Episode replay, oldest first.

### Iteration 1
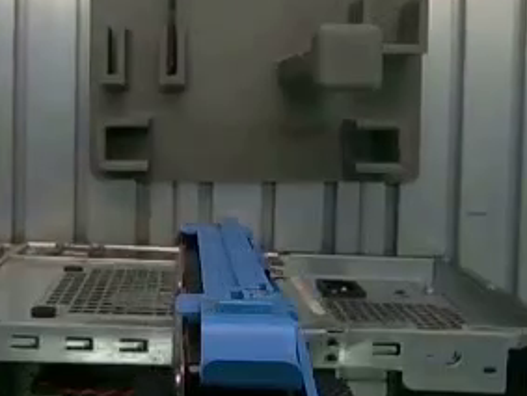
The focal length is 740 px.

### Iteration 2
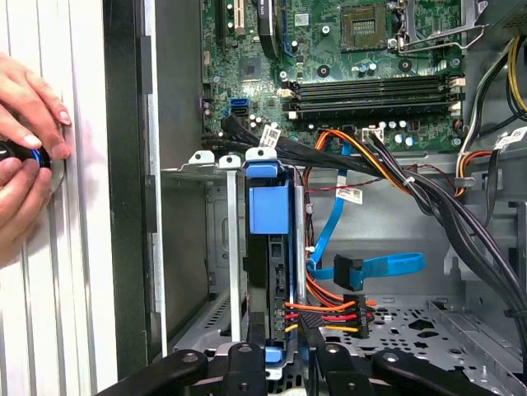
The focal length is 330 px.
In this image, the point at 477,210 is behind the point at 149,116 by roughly 0.07 meters.
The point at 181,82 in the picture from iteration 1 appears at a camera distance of 0.43 meters.
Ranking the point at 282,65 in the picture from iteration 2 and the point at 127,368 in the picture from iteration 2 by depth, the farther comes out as the point at 282,65 in the picture from iteration 2.
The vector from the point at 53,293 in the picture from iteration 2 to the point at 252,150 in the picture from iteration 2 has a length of 0.34 meters.
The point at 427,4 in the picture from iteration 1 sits 0.43 meters from the camera.
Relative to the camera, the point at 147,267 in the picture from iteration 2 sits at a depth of 0.18 meters.
